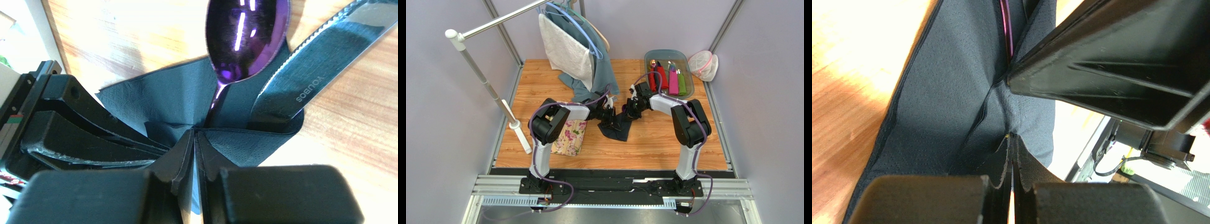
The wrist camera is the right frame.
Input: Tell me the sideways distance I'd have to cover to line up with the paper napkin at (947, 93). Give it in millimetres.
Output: left 31
